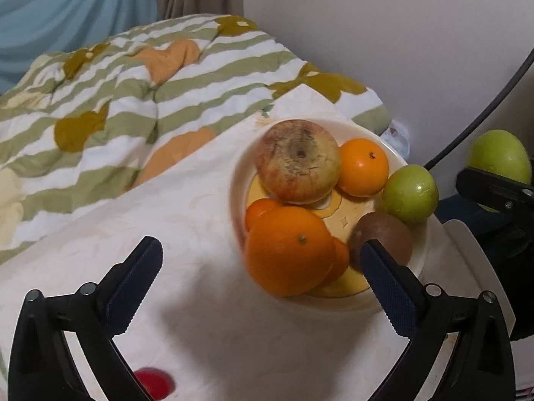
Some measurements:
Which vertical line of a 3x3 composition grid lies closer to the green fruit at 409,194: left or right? Right.
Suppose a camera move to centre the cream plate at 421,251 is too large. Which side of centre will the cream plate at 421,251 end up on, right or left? Left.
